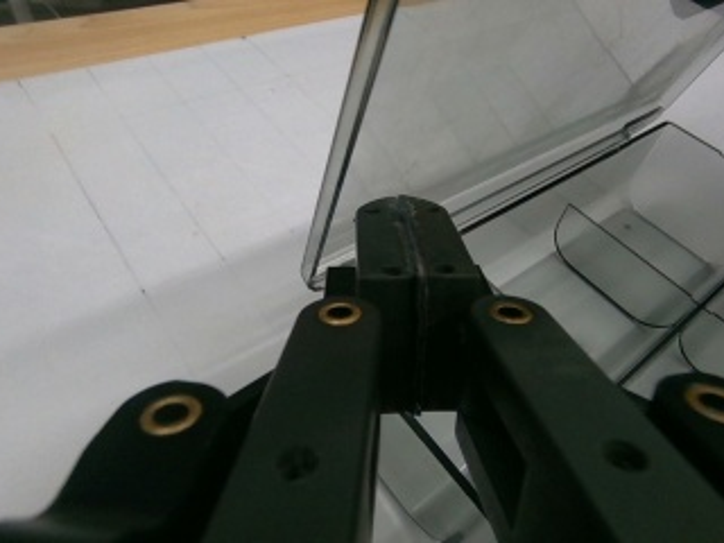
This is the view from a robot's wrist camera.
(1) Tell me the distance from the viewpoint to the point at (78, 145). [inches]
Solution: 8.6 in
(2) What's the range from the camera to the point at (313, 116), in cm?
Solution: 25.4 cm
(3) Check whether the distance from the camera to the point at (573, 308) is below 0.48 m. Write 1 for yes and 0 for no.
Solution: 1
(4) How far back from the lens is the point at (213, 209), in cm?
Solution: 20.3 cm
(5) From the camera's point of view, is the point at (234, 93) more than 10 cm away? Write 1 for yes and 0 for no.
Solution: 1
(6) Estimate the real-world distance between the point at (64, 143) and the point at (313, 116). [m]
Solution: 0.115 m
